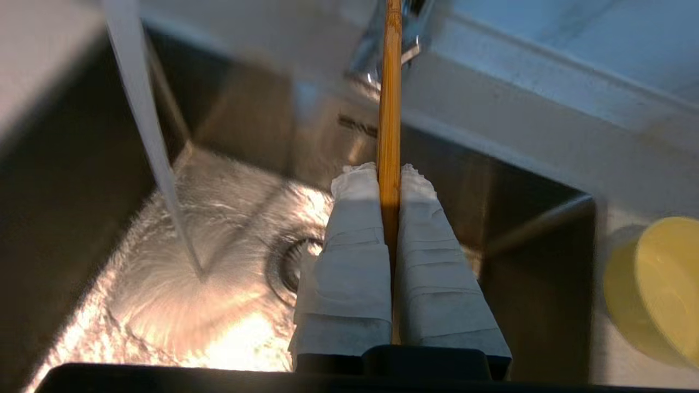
i need the depth for pixel 313,243
About 50.1 cm.
Let me know the depth of pixel 159,72.
40.7 cm or so.
Taking depth into account, what's the distance between pixel 313,243 and pixel 159,72?
It comes to 28.6 cm.
